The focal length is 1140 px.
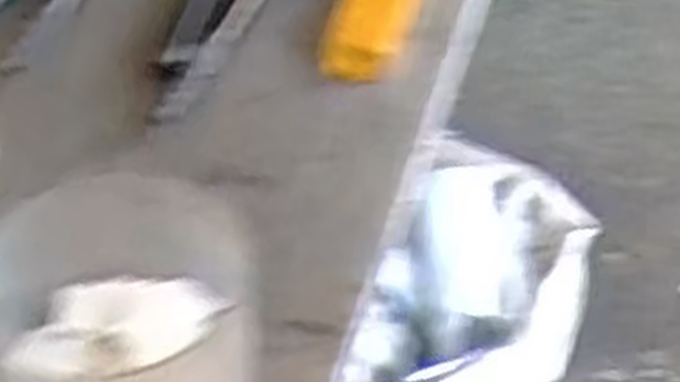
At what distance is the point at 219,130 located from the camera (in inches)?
25.51

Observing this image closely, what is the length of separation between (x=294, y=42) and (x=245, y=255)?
0.222m

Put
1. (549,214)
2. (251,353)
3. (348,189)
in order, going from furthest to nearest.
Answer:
(549,214) → (348,189) → (251,353)

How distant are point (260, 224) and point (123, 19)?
0.632ft

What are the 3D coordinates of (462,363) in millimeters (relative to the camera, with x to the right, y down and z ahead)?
(112, 158, 1050)

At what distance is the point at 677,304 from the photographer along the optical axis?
1617 mm

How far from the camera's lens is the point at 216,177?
2.081 feet

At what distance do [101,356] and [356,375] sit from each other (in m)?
0.555

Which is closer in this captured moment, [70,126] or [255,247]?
[255,247]

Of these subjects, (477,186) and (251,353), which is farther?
(477,186)

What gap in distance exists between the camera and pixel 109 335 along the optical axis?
1.731ft

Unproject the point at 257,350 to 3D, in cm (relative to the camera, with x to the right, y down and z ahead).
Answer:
(-3.8, 7.3, 53.7)

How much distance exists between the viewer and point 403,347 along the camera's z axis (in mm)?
1088

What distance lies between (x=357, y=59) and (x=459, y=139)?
0.511m

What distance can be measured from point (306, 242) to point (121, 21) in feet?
0.693

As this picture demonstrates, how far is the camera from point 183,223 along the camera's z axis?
547mm

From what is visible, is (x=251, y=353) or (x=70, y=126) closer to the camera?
(x=251, y=353)

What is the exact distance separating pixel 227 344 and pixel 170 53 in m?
0.225

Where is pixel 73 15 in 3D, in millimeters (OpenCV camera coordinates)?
(-165, -109, 714)

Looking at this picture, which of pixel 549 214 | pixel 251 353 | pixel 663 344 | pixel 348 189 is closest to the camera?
pixel 251 353

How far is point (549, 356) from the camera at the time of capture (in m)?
1.066

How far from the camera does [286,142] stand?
25.47 inches

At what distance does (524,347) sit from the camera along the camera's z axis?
105.9cm
